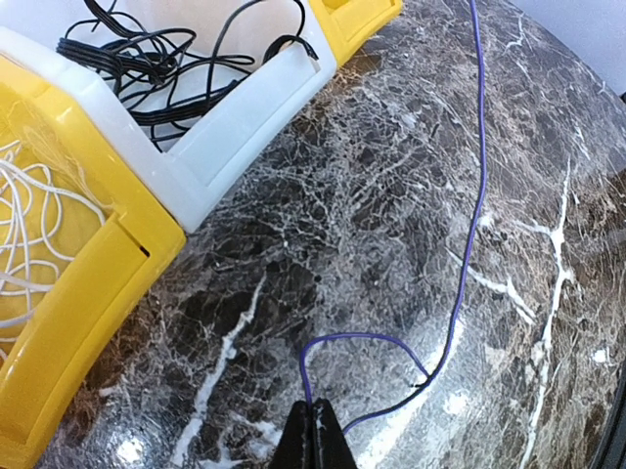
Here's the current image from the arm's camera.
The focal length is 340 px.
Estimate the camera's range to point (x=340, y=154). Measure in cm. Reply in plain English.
18.0 centimetres, roughly.

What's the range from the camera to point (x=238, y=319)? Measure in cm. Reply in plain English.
The camera is 13.8 centimetres from point (x=238, y=319).

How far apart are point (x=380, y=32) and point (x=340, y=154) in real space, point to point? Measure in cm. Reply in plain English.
It comes to 14.6 centimetres.

